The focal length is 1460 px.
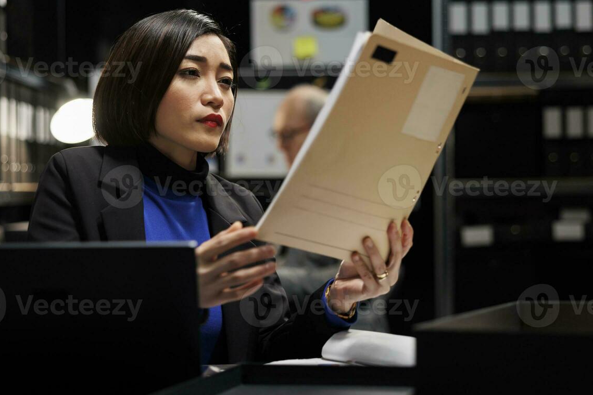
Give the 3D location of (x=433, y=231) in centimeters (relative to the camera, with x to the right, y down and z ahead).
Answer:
(65, 16, 692)

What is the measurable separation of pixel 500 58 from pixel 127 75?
11.9 feet

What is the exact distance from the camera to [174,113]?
2.83m

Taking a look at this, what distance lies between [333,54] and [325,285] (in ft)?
14.5

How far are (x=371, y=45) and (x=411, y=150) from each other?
1.20 ft

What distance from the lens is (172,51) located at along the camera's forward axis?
282 centimetres

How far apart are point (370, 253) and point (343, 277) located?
0.31 m

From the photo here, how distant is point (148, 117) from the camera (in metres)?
2.86

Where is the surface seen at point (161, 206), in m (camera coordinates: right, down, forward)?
(-0.27, 0.02, 2.89)

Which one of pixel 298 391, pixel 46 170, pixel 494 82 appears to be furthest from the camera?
pixel 494 82

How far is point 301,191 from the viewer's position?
1.82m

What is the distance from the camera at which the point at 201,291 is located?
182 cm

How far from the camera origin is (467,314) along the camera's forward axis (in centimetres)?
175

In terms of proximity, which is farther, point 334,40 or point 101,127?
point 334,40

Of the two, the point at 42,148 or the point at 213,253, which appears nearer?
the point at 213,253

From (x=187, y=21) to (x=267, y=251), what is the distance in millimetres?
1213

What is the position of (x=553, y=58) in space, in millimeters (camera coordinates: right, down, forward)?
(1095, -591, 6232)

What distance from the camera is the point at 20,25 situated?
6.01m

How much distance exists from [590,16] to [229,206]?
11.5 feet

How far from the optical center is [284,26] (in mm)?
6952

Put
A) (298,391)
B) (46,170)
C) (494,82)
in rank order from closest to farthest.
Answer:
(298,391) → (46,170) → (494,82)

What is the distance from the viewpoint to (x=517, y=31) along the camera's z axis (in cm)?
626

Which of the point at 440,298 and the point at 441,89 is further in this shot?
the point at 440,298
